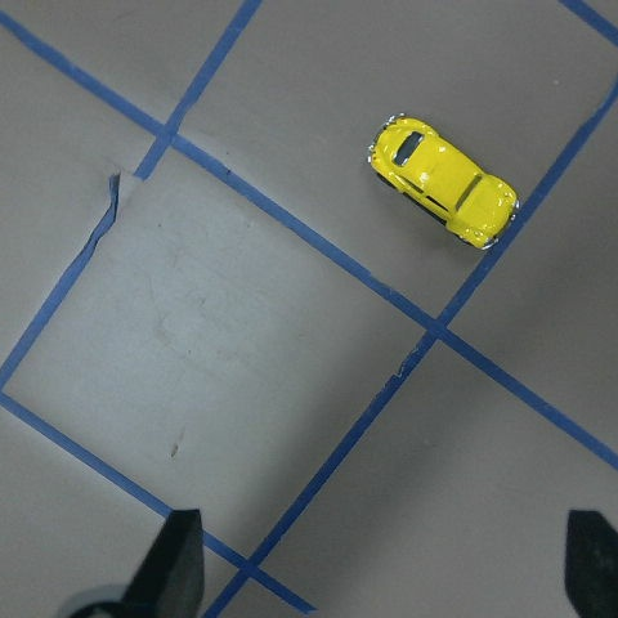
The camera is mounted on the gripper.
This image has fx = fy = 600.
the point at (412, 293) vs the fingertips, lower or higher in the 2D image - higher
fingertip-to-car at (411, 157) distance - 29.1cm
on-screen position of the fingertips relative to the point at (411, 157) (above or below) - below
